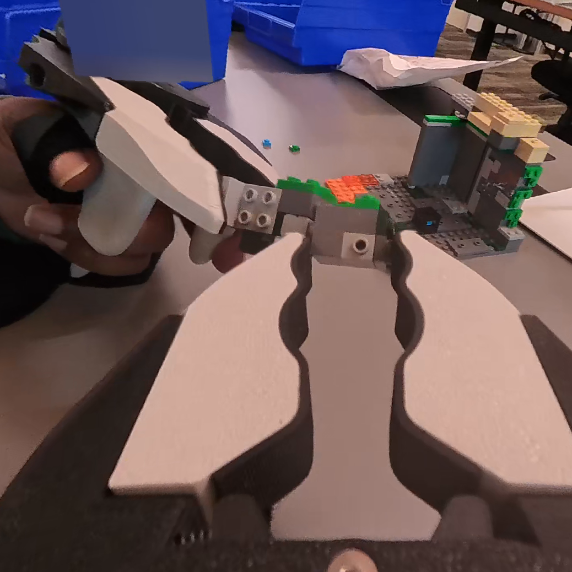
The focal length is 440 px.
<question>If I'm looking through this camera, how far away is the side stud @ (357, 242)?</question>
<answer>0.131 meters</answer>
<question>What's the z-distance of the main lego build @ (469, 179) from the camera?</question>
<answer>0.371 meters</answer>
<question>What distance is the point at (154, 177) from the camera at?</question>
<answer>0.151 meters</answer>
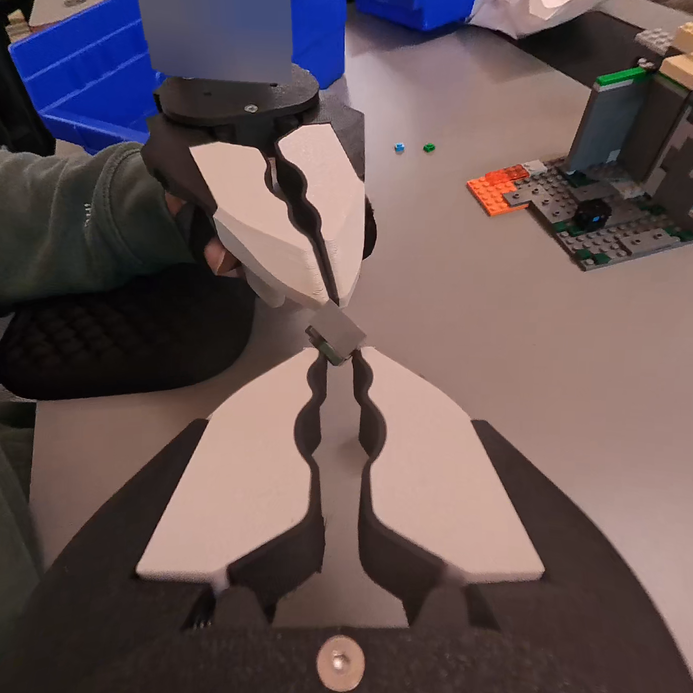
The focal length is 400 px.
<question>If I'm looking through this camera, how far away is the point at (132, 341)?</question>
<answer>0.270 meters</answer>
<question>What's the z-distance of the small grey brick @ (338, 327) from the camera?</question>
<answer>0.134 meters</answer>
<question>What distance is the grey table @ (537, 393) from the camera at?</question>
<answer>0.238 meters</answer>
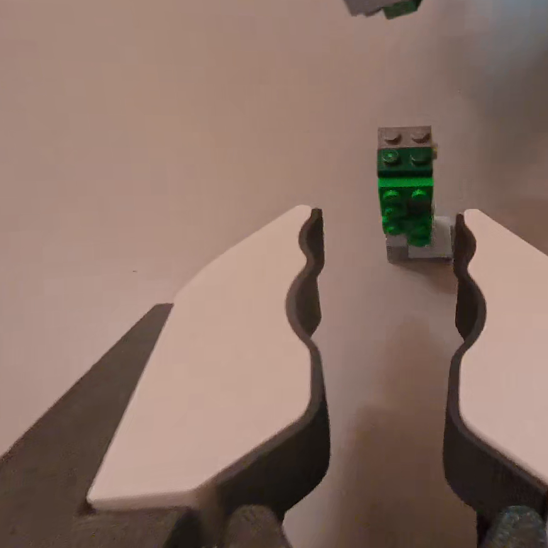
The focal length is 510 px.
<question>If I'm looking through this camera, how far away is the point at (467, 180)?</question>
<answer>0.195 meters</answer>
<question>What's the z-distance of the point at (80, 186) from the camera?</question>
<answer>0.241 meters</answer>
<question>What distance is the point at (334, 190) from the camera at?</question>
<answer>0.209 meters</answer>
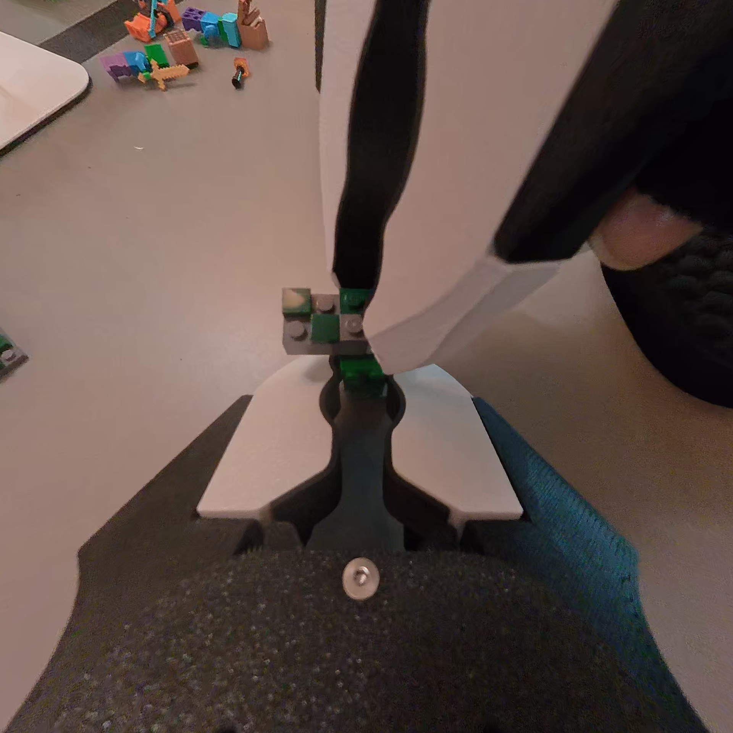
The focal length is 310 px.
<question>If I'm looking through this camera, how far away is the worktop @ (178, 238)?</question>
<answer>0.185 meters</answer>
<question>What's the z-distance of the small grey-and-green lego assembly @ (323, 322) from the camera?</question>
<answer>0.088 meters</answer>
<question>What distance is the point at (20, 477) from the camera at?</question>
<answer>0.136 meters</answer>
